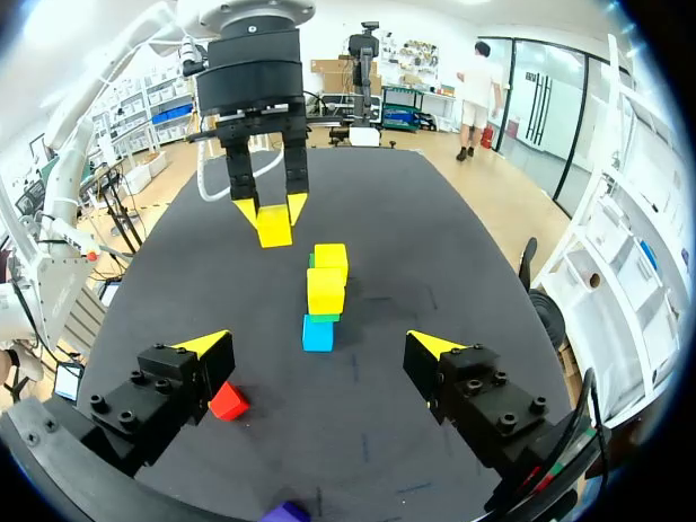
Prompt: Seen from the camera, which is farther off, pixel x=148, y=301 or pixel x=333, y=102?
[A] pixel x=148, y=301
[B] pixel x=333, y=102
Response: B

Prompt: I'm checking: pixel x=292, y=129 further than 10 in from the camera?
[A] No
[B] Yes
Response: A

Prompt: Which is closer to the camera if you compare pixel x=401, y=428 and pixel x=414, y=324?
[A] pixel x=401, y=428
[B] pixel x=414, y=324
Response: A

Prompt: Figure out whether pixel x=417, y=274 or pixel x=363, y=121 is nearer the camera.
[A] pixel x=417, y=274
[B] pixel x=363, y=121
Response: A

